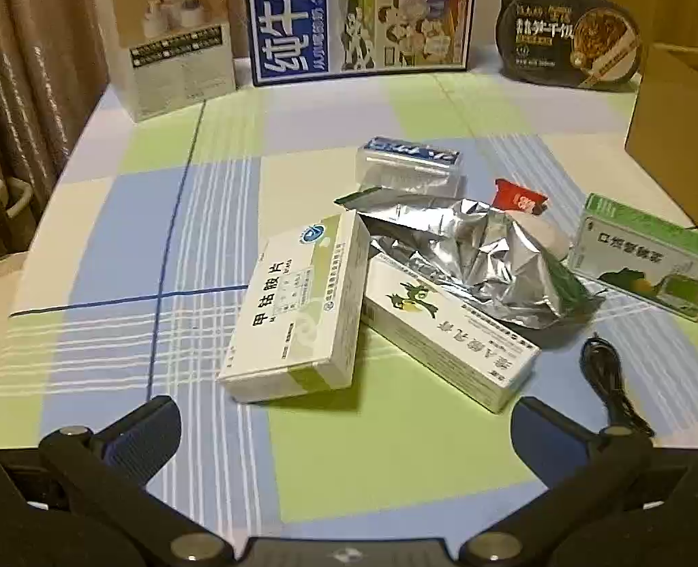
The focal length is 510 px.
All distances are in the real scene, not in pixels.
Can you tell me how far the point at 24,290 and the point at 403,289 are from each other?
0.287m

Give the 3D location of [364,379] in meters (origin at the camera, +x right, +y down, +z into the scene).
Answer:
(0.009, 0.056, 0.290)

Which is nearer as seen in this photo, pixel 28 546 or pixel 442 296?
pixel 28 546

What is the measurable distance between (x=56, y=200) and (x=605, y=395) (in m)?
0.474

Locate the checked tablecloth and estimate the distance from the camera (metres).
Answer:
[193,225], 0.390 metres

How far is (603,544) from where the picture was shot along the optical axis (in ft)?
0.183

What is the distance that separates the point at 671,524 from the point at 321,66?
0.599 m

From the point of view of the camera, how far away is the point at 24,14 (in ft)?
3.510

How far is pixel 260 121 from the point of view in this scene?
20.22 inches

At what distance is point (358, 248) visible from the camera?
0.309 meters

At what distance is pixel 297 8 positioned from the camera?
0.512 metres

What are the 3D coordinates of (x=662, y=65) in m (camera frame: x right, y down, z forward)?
(0.296, -0.205, 0.382)

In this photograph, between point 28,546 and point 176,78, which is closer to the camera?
point 28,546

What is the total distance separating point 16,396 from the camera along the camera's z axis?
0.896 feet

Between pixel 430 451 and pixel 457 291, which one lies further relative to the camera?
pixel 457 291

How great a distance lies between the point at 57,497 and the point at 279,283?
0.223 metres

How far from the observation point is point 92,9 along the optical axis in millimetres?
1175

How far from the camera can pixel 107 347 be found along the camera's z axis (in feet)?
1.000
